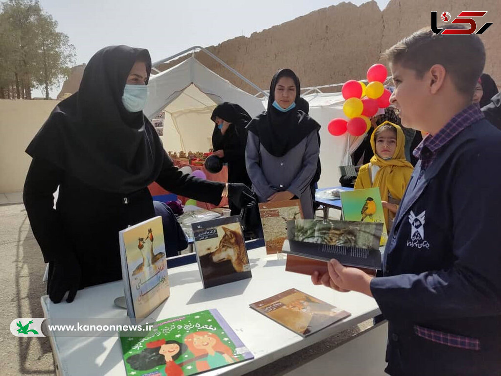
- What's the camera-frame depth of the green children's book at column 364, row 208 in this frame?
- 1.70 metres.
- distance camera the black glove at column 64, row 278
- The depth is 1.32 metres.
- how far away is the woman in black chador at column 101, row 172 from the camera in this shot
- 1.43 metres from the camera.
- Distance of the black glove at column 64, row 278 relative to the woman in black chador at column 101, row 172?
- The distance is about 0.35 metres.
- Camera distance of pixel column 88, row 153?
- 1.42 metres, roughly.
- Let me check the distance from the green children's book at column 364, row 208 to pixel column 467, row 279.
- About 0.87 metres apart.
